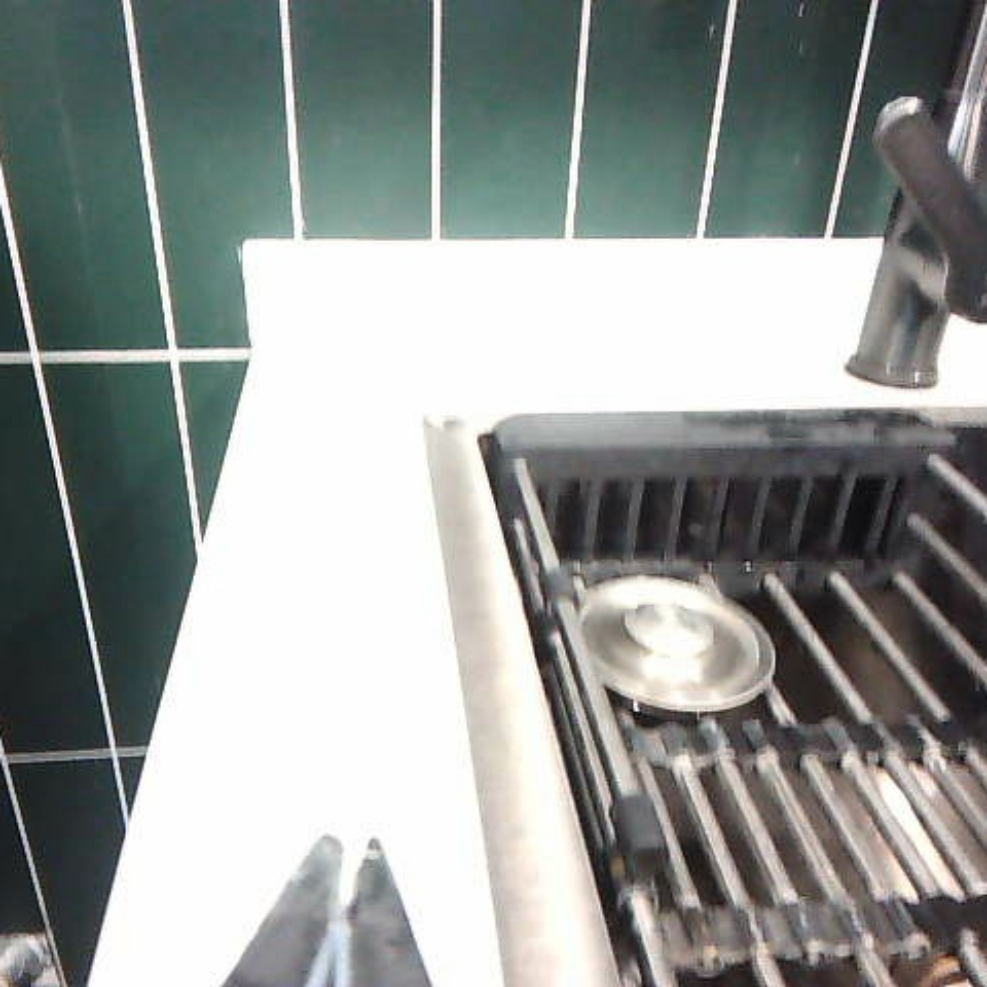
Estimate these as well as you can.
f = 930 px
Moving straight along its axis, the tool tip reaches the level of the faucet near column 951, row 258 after 35.1 cm.
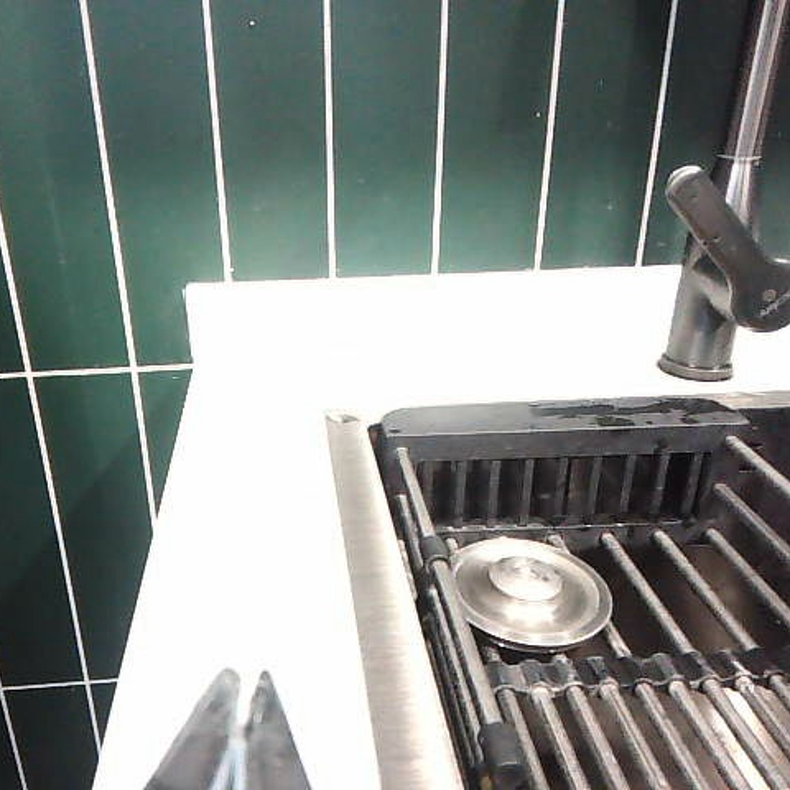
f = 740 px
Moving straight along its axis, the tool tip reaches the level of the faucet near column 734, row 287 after 34.2 cm.
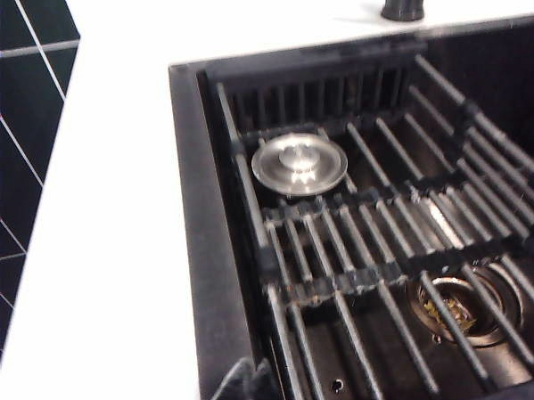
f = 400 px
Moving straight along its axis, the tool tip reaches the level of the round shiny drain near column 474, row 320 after 26.5 cm.
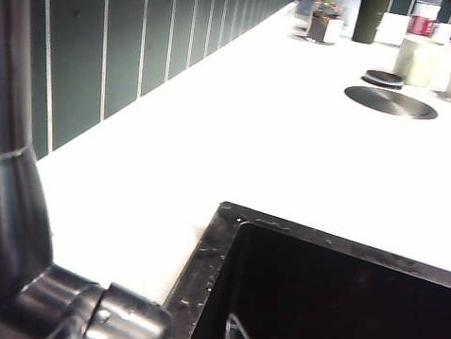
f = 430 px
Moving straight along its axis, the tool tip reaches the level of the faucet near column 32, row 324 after 4.6 cm.
